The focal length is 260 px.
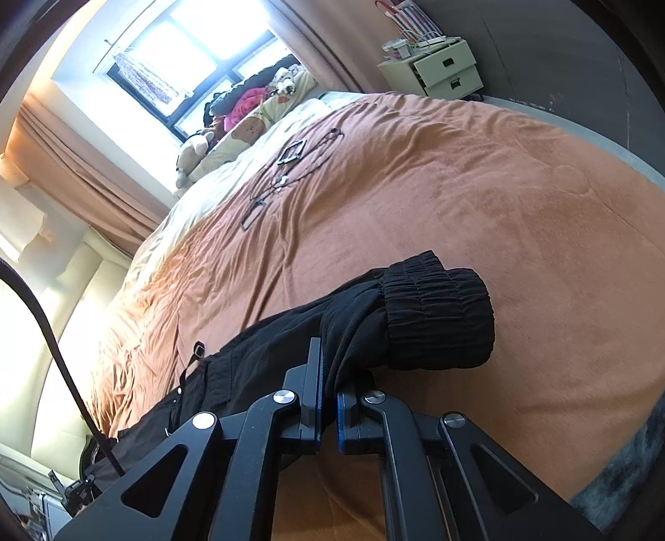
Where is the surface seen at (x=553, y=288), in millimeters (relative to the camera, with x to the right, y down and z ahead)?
(177, 12, 162)

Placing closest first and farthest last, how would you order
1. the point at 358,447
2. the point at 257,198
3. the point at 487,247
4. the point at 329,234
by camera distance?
the point at 358,447 < the point at 487,247 < the point at 329,234 < the point at 257,198

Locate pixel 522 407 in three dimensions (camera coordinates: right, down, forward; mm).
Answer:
(132, 93, 134)

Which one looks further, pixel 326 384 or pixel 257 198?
pixel 257 198

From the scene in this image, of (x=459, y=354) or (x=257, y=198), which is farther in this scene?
(x=257, y=198)

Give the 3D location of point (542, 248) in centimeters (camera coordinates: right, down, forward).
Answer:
(18.4, -2.2, 18.4)

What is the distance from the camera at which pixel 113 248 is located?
134.5 centimetres

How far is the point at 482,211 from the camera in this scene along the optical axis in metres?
0.24

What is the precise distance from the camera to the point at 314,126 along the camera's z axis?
0.73 metres

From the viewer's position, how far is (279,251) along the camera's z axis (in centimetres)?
44.0

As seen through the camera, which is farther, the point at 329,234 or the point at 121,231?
the point at 121,231

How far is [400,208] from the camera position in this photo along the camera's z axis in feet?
1.07

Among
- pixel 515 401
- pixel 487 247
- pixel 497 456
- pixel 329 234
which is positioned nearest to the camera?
pixel 497 456

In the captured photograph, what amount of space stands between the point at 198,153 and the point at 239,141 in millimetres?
251

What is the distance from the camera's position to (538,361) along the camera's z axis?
0.14 metres

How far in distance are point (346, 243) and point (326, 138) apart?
358 millimetres

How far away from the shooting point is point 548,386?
0.13 metres

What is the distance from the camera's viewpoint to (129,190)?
123.9cm

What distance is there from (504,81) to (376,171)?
1307 mm

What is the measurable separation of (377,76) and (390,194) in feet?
4.19

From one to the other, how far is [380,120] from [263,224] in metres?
0.31

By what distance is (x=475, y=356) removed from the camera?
0.10m

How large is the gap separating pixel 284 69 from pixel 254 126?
414mm
